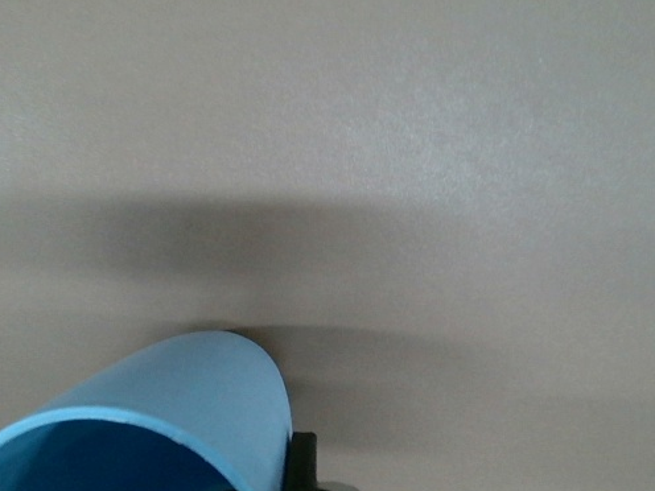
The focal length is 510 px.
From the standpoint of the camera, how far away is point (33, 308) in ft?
0.68

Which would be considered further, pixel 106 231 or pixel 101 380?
pixel 106 231

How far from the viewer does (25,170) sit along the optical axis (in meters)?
0.20

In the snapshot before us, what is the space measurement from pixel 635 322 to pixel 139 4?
0.23 meters

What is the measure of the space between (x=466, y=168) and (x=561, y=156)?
0.116 ft

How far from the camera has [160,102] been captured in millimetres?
196

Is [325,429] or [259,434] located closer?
[259,434]

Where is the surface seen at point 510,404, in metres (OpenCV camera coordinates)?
(0.075, 0.065, 0.206)

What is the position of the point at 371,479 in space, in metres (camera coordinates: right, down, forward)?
(0.019, 0.100, 0.212)

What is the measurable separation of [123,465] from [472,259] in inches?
5.85

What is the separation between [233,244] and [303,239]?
0.091ft

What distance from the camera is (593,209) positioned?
0.642 feet

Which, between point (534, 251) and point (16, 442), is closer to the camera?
point (16, 442)

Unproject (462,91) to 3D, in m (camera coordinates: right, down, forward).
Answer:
(0.050, -0.057, 0.192)

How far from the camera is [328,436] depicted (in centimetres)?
21.0

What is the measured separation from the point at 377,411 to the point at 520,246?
0.09 m

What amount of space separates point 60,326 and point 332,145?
134mm

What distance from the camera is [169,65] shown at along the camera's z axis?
19.5 cm

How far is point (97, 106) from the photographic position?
0.647 ft

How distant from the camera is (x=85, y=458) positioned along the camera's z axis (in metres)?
0.16

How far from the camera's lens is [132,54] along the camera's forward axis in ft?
0.64
